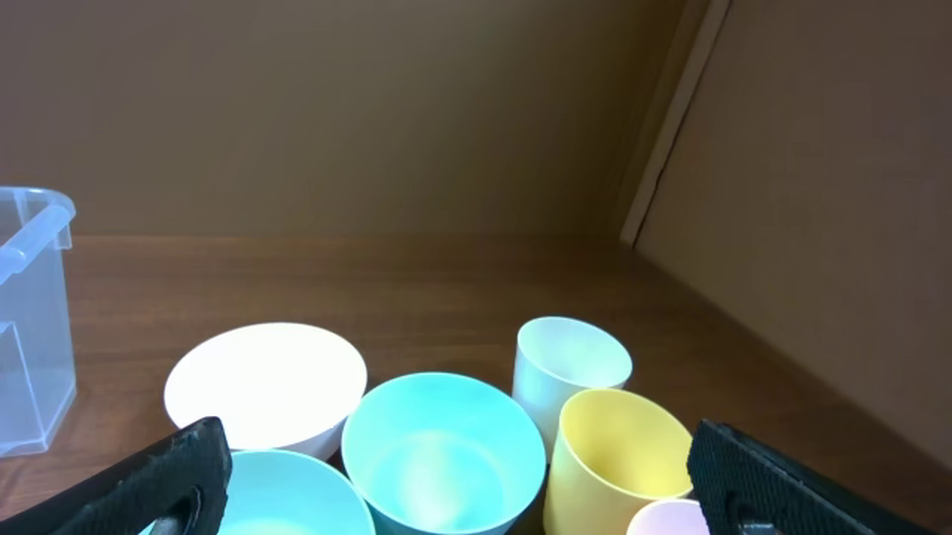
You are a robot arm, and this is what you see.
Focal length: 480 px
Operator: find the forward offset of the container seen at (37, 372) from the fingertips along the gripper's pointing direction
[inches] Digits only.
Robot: 5.9
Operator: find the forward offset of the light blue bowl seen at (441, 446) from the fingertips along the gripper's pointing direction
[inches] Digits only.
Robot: 7.2
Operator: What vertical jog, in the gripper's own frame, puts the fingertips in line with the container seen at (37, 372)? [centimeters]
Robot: down by 9.9
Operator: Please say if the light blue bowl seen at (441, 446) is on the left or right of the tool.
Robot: left
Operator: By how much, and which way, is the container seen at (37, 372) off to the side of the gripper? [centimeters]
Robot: left by 25.0
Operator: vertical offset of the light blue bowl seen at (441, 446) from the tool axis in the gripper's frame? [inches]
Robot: down by 7.2
